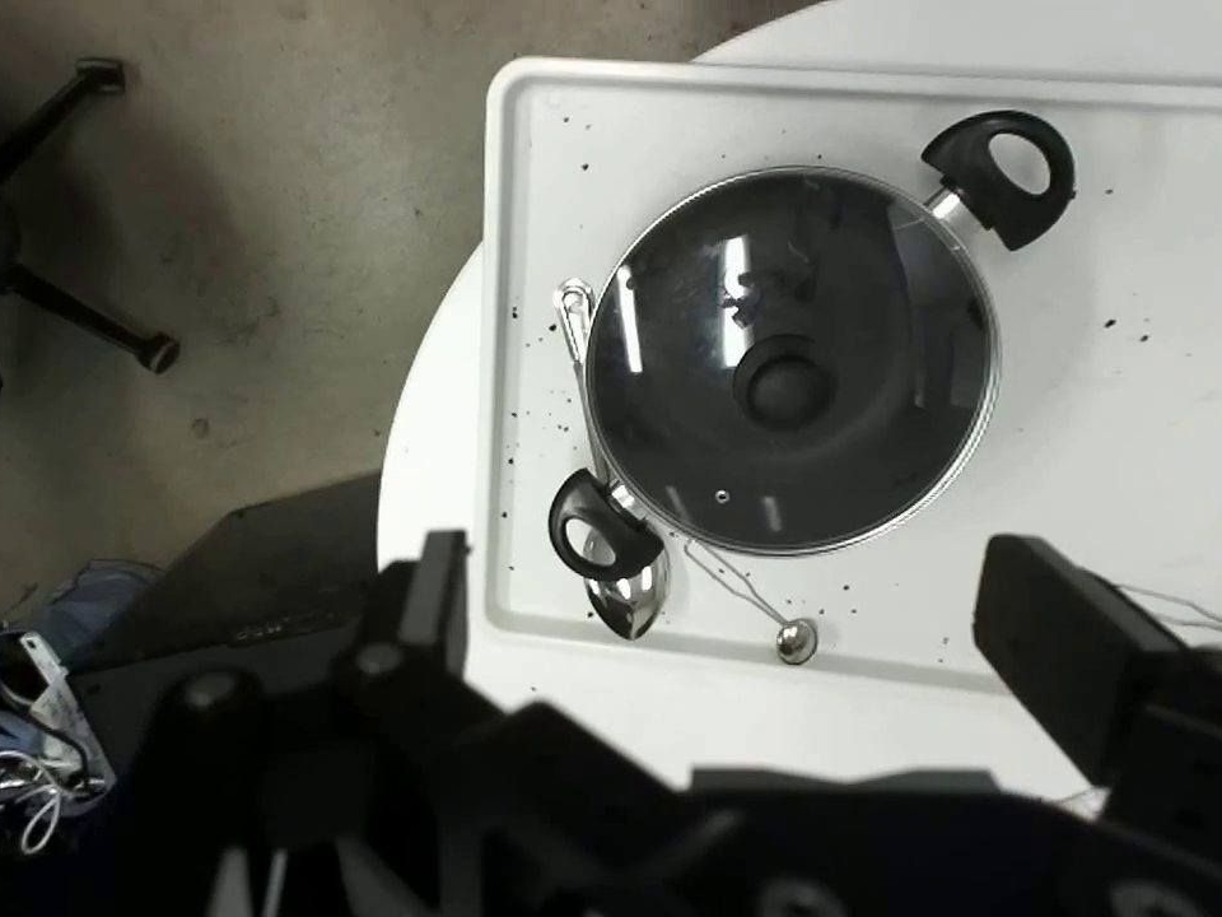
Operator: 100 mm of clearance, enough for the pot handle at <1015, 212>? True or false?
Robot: true
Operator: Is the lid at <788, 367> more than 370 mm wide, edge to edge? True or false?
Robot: false
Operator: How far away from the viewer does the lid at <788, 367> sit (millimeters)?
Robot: 547 mm
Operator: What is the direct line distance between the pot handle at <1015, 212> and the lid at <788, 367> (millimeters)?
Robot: 150 mm
